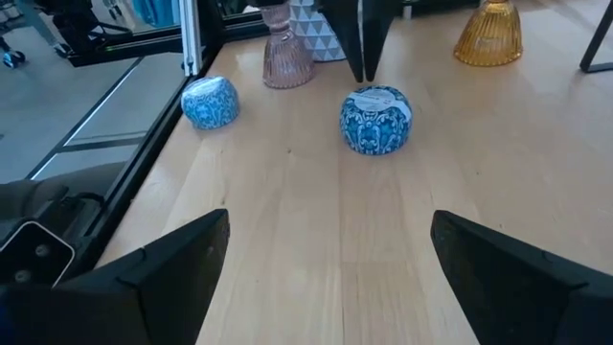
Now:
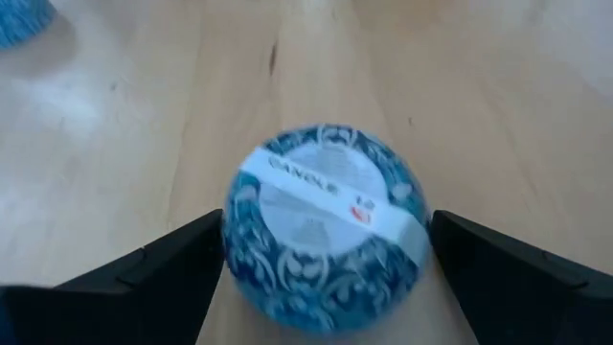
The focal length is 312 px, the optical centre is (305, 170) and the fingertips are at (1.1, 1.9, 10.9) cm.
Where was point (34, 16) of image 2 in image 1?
[234, 110]
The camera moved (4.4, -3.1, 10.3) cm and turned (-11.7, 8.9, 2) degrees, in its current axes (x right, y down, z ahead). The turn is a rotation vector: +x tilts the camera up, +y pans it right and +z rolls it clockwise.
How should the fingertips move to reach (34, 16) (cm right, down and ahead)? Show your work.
In image 1: (234, 110)
Lens distortion: small
With the camera's turn undone = (234, 110) rotated by (11.7, -8.9, -2) degrees = (170, 39)
Parallax in x = 170 - 34 = 136 px
Pixels from centre = 170 - 305 = -135 px
Depth = (focal length * move right - pixels from centre * move ahead) / parallax = (312 * 4.4 - (-135) * 10.3) / 136 = (1372.8 - (-1390.5)) / 136 = 2763.3 / 136 = 20.3 cm
Right of the camera: about -17.8 cm
Down from the camera: about -10.1 cm
From the fingertips = (right, down, depth) - fingertips = (-17.8, -10.1, 20.3) - (1.1, 1.9, 10.9) = (-18.9, -12.0, 9.4) cm
Is that point where the fingertips would close? no
